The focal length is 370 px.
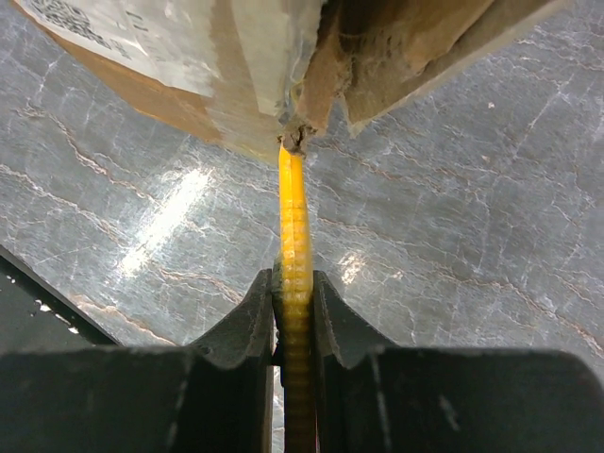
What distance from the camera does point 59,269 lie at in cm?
19.1

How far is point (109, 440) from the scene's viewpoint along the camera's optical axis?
30 millimetres

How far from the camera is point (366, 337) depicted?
0.273ft

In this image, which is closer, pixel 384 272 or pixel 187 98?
pixel 187 98

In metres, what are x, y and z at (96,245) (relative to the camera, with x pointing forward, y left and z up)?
(0.190, 0.105, -0.010)

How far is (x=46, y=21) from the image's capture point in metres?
0.086

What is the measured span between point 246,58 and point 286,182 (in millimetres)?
48

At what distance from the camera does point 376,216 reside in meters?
0.187

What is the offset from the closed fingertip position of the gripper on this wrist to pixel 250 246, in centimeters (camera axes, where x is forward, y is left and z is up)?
(4.0, 2.4, 1.1)

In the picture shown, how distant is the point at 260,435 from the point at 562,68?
0.212 metres

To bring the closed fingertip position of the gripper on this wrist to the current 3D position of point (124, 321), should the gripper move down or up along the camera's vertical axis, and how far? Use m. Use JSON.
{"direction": "down", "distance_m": 0.029}

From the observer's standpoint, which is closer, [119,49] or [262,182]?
[119,49]

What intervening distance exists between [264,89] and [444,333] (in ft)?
0.531

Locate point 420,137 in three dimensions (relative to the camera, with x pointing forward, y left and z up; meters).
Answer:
(0.184, -0.060, 0.045)

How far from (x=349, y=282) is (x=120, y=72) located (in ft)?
0.446

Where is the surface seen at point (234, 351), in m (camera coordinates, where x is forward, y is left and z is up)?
(0.073, 0.013, -0.025)

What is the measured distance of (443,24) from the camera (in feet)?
0.214

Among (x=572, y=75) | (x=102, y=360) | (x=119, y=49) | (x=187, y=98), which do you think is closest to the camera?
(x=102, y=360)

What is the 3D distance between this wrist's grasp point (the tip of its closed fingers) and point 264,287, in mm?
29

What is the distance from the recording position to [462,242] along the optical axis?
18.8 centimetres

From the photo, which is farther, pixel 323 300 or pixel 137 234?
pixel 137 234

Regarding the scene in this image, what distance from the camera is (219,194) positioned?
187mm

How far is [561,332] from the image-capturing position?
193mm

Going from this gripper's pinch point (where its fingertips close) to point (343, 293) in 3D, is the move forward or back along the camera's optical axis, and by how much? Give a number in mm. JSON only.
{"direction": "forward", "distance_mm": 42}

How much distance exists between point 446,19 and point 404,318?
0.156 m

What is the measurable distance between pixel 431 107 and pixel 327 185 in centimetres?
6.5

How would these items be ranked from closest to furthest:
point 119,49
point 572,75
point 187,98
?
1. point 119,49
2. point 187,98
3. point 572,75
